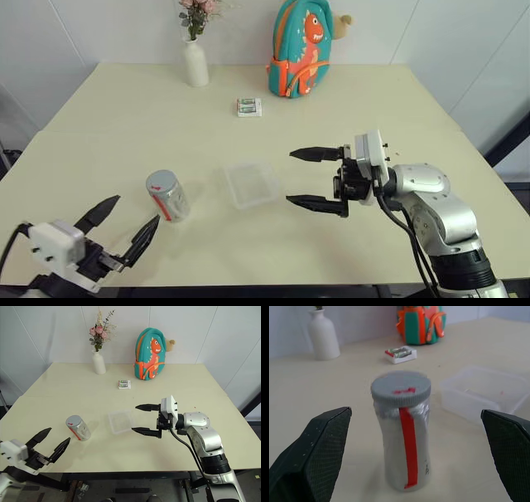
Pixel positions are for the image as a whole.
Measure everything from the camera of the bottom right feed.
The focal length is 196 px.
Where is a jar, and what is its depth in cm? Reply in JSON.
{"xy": [402, 437], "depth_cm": 16.6}
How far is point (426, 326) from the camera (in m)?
0.619
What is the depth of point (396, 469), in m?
0.190
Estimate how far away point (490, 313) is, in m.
0.892
